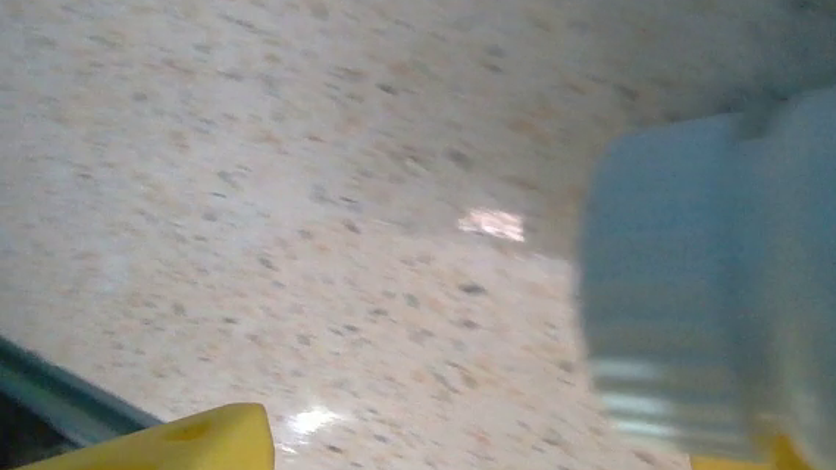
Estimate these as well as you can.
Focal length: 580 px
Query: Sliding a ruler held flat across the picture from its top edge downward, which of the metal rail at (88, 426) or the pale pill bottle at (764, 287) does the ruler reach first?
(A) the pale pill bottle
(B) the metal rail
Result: (A) the pale pill bottle
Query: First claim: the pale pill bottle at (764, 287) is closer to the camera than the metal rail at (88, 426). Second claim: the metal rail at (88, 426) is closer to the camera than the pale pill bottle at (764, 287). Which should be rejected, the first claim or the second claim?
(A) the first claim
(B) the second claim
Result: (B) the second claim
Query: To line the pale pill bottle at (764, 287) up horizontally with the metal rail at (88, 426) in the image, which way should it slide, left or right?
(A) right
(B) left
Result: (B) left
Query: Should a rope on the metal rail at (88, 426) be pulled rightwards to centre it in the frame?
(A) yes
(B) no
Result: (A) yes
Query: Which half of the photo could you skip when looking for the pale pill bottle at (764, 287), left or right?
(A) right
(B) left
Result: (B) left
